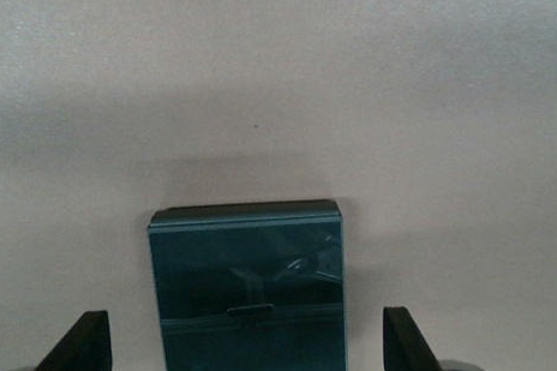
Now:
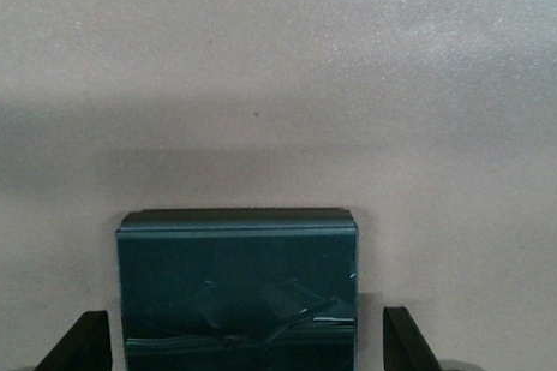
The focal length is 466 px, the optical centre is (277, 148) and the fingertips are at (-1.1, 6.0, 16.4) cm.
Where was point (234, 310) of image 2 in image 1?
[247, 293]
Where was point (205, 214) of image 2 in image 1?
[218, 209]
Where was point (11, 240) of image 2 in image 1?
[60, 236]
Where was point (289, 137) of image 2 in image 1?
[284, 143]
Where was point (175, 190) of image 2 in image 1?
[192, 191]
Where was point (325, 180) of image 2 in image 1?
[315, 177]
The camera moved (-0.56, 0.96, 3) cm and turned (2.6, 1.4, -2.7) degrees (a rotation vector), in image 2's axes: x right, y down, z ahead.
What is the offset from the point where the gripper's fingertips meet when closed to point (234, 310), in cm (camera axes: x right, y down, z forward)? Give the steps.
Same point in image 1: (247, 293)
Lens distortion: small
Corrected for the turn = (247, 293) rotated by (-2.6, -1.4, 2.7) degrees = (228, 315)
Shift in x = 228 - 234 = -6 px, too small to triangulate
Depth ≈ 13.8 cm
Right of the camera = (x - centre x) · depth / focal length = (234 - 277) · 13.8 / 466 = -1.3 cm
Down from the camera = (y - centre y) · depth / focal length = (310 - 148) · 13.8 / 466 = 4.8 cm
From the fingertips = (right, down, depth) - fingertips = (-1.3, 4.8, 13.8) - (-1.1, 6.0, 16.4) = (-0.2, -1.2, -2.6) cm
Between the fingers? maybe
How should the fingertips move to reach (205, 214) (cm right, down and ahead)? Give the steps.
Same point in image 1: (218, 209)
Lens distortion: small
Corrected for the turn = (218, 209) rotated by (-2.6, -1.4, 2.7) degrees = (203, 228)
Shift in y = 228 - 214 = 14 px
Pixels from centre = 228 - 148 = 80 px
Depth = (focal length · move down - pixels from centre · move ahead) / shift = (466 · 0.96 - 80 · 3) / 14 = (447.36 - 240) / 14 = 207.36 / 14 = 14.8 cm
Right of the camera = (x - centre x) · depth / focal length = (205 - 277) · 14.8 / 466 = -2.3 cm
Down from the camera = (y - centre y) · depth / focal length = (214 - 148) · 14.8 / 466 = 2.1 cm
From the fingertips = (right, down, depth) - fingertips = (-2.3, 2.1, 14.8) - (-1.1, 6.0, 16.4) = (-1.2, -3.9, -1.6) cm
Between the fingers? no
